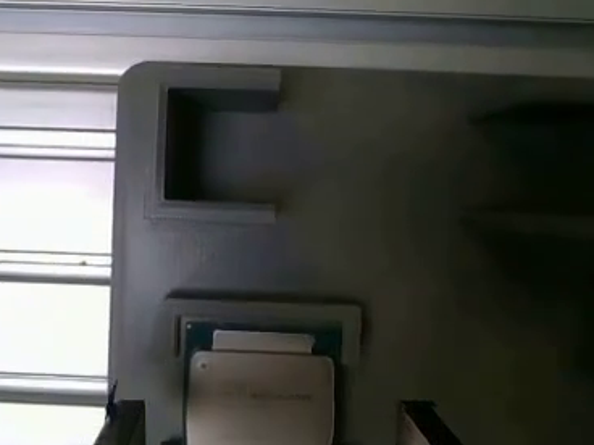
Q1. In terms of distance from the camera, does point (x=354, y=210) exceed point (x=425, y=423)?
[a] No [b] Yes
A1. [b]

Q2. Tell me the distance from the viewpoint to point (x=355, y=162).
[a] 2.2 inches [b] 1.1 inches [c] 4.1 inches [d] 7.8 inches
A2. [d]

Q3. What's the depth to point (x=202, y=121)?
[a] 14.0 inches [b] 7.6 inches
A3. [b]

Q4. Say how far point (x=202, y=121) is from point (x=359, y=81).
[a] 1.2 inches [b] 1.9 inches [c] 3.3 inches
A4. [b]

Q5. Depth of point (x=226, y=12) from the viewer?
[a] 19.8 inches [b] 5.0 inches [c] 12.5 inches [d] 7.9 inches
A5. [d]

